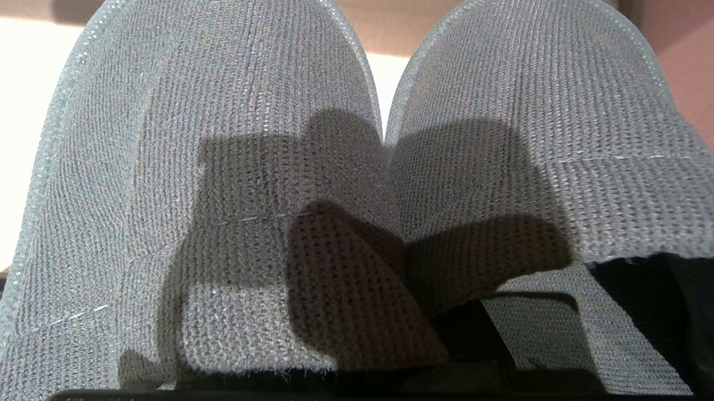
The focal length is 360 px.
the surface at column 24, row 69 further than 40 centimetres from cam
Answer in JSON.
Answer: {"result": true}
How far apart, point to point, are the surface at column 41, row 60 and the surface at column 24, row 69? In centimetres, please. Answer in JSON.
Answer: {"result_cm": 2.8}
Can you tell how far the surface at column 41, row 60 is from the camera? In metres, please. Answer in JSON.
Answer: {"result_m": 0.525}
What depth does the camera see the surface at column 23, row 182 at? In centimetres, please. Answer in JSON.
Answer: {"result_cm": 53.2}
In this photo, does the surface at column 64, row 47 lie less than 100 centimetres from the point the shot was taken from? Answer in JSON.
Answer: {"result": true}
